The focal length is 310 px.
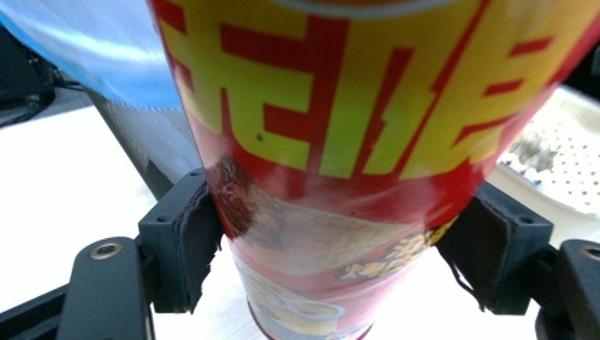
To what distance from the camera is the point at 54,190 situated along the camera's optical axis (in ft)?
1.130

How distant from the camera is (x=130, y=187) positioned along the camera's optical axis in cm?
35.2

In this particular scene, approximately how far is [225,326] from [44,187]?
0.878 ft

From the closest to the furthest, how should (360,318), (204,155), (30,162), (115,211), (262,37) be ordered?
(262,37)
(204,155)
(360,318)
(115,211)
(30,162)

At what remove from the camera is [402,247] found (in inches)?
2.59

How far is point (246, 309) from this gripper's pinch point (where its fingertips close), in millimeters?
204

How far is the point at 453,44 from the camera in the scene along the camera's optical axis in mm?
33

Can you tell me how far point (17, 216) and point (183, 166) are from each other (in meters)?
0.219

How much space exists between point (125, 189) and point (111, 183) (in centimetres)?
2.0

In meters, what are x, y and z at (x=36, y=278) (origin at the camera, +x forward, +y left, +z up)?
(0.278, 0.240, -0.100)

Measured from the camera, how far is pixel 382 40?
3.3 centimetres

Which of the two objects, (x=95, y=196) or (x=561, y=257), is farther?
(x=95, y=196)

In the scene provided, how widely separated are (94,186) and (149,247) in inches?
13.65

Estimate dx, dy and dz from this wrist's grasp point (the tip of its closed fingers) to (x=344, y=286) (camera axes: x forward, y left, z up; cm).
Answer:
(-3.9, 0.0, -2.2)

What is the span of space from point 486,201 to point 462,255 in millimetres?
18

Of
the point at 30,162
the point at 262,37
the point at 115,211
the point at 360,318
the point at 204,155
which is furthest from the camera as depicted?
the point at 30,162

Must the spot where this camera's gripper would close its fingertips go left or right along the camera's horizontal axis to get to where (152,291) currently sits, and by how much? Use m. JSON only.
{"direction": "left", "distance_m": 0.044}

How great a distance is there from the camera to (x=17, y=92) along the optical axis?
1.348 metres

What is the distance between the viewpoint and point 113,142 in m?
0.401

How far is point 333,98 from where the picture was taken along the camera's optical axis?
3.9 cm

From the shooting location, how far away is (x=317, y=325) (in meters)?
0.092

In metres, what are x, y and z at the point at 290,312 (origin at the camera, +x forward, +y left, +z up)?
(0.088, 0.002, -0.041)

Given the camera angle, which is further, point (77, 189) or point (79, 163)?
point (79, 163)

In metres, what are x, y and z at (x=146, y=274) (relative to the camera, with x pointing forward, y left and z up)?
(0.066, 0.033, -0.023)

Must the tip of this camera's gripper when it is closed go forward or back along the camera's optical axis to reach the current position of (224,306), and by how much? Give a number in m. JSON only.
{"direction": "forward", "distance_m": 0.159}

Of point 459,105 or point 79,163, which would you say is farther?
point 79,163
